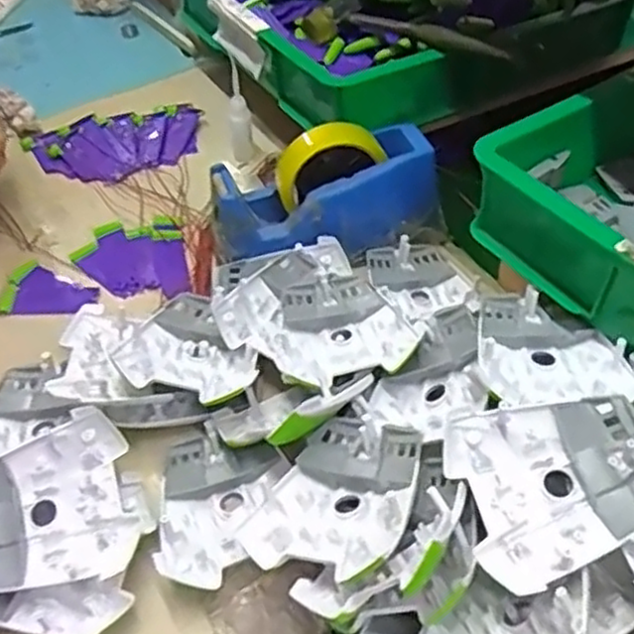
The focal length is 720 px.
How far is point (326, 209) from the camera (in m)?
0.586
